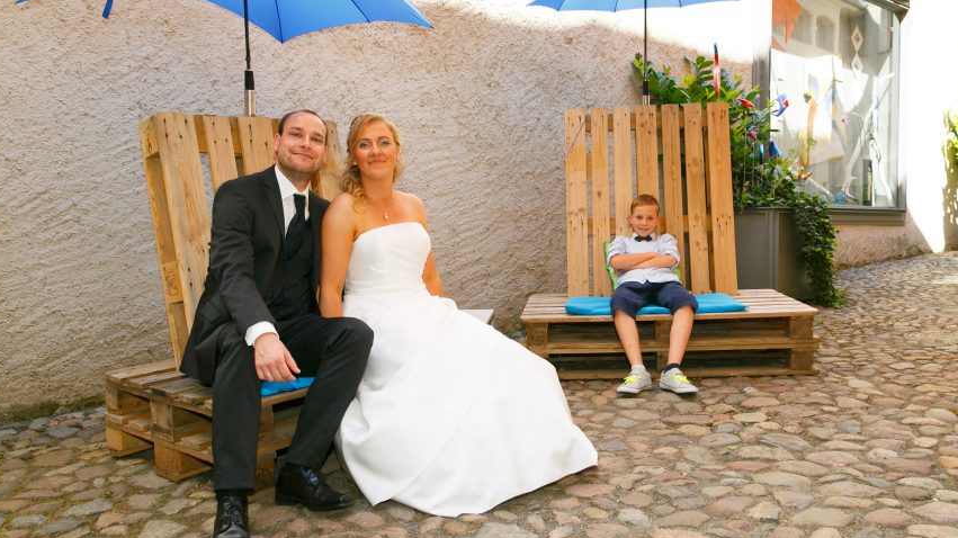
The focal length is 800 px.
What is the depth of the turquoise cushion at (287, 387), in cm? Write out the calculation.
Edges: (261, 390), (312, 382)
Real size ~ 19.5 cm
Size in pixels = sqrt((312 - 261)**2 + (390 - 382)**2) = 52 px
Depth = focal length * real size / size in pixels = 800 * 19.5 / 52 = 300.0 cm
